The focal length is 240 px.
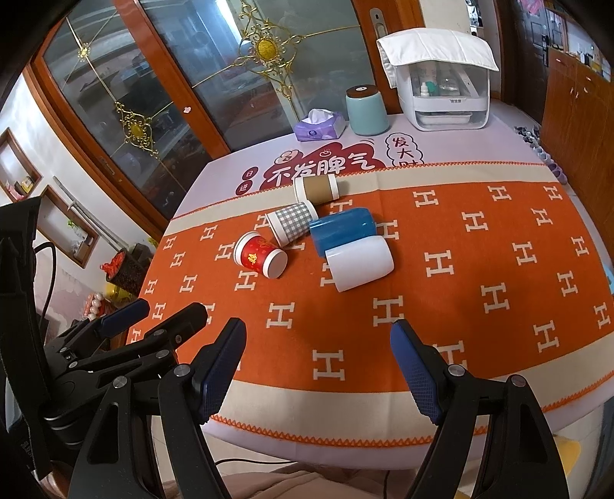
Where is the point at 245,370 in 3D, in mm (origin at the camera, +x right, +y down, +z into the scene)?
(-119, 178, 350)

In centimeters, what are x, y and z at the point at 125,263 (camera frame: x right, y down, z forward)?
(-125.2, 0.5, 115.9)

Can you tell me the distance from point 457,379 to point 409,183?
1.527ft

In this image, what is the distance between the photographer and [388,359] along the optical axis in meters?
0.30

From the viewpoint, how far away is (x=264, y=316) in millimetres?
396

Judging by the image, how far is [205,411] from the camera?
0.06 meters

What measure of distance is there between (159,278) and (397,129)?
32.04 inches

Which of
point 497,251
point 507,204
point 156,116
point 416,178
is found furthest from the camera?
point 156,116

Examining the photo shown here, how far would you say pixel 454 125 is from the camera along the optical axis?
512 mm

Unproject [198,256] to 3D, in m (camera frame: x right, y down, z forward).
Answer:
(-0.300, -0.015, 0.541)

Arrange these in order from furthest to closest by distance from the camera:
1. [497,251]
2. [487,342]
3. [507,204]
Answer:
[507,204]
[497,251]
[487,342]

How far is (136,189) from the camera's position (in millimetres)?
1023

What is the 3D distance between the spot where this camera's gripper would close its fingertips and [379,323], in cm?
22.6

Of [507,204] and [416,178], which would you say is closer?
[507,204]

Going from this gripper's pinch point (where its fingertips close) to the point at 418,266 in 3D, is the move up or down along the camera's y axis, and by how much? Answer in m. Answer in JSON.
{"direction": "up", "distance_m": 0.031}

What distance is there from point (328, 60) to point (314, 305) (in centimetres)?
74.5

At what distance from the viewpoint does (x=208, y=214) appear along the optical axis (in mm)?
626

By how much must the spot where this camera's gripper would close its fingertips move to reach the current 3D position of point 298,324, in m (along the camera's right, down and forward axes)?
(-0.030, 0.063, 0.239)

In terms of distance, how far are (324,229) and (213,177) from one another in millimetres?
602

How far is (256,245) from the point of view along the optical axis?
1.326ft

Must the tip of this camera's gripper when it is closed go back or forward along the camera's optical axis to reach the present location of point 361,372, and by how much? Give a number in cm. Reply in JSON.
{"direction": "forward", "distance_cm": 17.1}

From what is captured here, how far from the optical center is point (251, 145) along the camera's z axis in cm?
84.7

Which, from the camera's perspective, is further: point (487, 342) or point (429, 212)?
point (429, 212)

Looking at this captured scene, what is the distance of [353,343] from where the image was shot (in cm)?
32.7

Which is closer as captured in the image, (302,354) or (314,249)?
(302,354)

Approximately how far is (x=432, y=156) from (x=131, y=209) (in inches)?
60.80

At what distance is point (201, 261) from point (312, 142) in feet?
1.59
